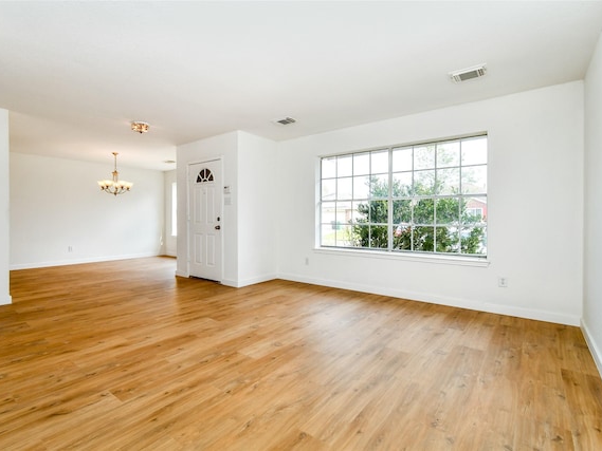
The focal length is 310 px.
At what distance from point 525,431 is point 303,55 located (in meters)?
3.03

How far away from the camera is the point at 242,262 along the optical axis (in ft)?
16.8

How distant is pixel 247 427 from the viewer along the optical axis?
167cm

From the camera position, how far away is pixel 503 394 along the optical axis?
6.37ft

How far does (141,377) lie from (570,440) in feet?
8.48

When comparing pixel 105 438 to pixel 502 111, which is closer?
pixel 105 438

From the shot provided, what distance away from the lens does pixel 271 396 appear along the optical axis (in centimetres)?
195

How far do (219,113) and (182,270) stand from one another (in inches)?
129

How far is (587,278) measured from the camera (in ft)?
9.25

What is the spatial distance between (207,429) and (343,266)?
3493 millimetres

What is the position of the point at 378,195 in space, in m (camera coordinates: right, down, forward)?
(1.19, -0.45, 4.67)

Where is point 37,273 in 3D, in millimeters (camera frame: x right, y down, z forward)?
(-5395, 975, 6470)

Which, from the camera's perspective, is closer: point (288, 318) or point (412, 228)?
point (288, 318)

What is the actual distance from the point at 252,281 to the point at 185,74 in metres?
3.30

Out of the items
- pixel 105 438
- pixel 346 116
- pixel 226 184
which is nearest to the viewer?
pixel 105 438

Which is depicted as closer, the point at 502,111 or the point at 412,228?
the point at 502,111

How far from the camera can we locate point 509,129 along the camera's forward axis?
11.4ft

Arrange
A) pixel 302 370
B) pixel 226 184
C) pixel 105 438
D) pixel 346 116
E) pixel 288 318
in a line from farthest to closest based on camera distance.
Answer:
pixel 226 184, pixel 346 116, pixel 288 318, pixel 302 370, pixel 105 438

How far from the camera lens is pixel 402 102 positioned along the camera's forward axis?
375 centimetres

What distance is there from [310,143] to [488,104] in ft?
8.77

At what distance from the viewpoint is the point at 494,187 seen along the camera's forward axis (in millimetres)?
3595

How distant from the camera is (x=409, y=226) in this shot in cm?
435

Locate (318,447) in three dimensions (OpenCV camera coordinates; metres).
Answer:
(0.09, 1.09, 1.51)
